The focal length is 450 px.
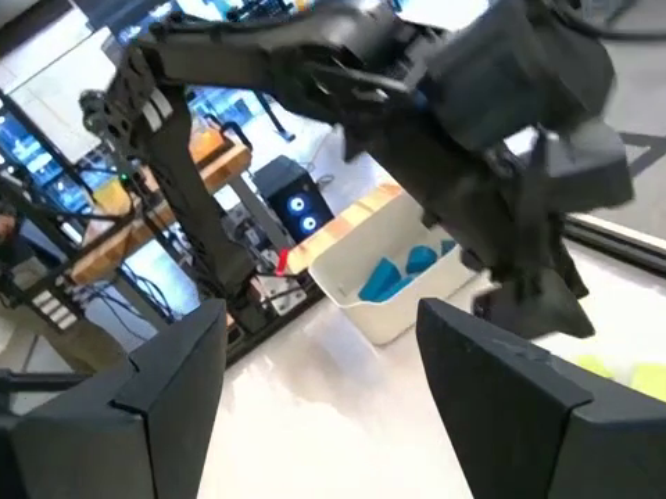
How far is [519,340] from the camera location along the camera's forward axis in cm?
8.7

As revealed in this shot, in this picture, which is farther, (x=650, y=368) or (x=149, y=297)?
(x=149, y=297)

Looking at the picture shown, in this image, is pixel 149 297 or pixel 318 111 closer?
pixel 318 111

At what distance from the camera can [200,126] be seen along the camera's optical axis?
1.86m

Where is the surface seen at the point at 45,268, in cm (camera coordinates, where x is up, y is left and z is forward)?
(-7.3, 112.6, 166.3)

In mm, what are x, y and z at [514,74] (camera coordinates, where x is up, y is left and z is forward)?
(83, -85, 222)

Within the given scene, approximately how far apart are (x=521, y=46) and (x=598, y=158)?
0.09 meters

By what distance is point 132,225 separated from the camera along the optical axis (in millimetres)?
1578

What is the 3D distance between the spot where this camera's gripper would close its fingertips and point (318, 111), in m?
0.20

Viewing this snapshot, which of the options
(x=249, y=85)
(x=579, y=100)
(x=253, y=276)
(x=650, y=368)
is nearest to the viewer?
(x=579, y=100)

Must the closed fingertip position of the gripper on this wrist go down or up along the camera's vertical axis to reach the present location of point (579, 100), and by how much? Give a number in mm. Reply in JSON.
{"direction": "up", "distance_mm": 87}

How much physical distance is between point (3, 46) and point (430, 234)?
457.8cm

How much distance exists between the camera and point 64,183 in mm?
2605

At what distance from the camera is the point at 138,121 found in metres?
0.40

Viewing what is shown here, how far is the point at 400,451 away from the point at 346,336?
18.3cm

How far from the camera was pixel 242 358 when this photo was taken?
67.4 centimetres

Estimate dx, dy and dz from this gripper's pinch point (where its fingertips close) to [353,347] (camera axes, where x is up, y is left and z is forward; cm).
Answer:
(-10.5, -2.4, 46.6)

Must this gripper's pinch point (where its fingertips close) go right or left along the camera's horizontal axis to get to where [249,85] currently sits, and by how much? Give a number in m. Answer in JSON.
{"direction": "left", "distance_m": 0.060}

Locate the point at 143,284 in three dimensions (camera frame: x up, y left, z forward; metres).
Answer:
(-0.138, 0.740, 1.703)

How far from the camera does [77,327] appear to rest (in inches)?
66.63

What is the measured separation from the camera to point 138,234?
1551mm

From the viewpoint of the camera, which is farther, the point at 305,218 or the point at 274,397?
the point at 305,218

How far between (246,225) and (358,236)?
57.06 inches

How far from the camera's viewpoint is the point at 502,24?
0.22m

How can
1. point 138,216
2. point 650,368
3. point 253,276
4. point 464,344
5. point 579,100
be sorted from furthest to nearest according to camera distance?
point 138,216 > point 253,276 > point 650,368 > point 579,100 > point 464,344

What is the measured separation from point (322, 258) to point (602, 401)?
1.808 feet

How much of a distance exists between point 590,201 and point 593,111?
0.07 meters
